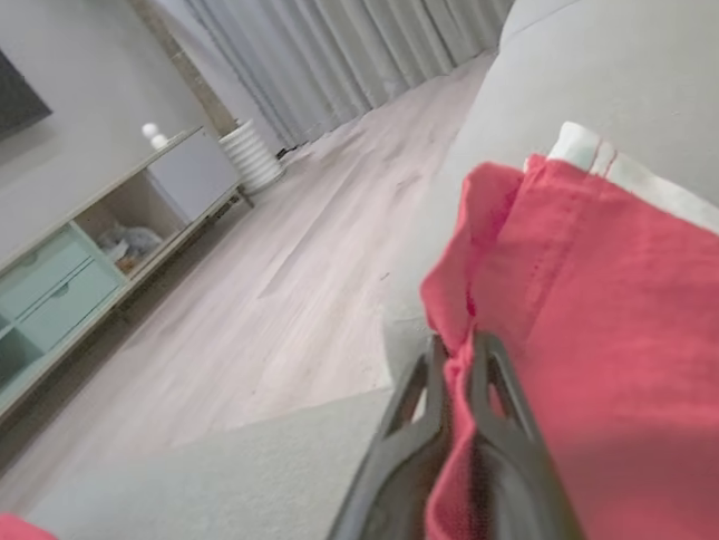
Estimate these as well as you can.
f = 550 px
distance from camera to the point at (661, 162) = 45.2 centimeters.
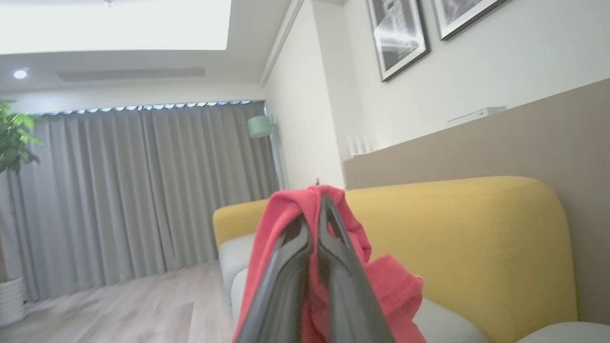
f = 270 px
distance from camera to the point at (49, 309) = 234.2 centimeters.
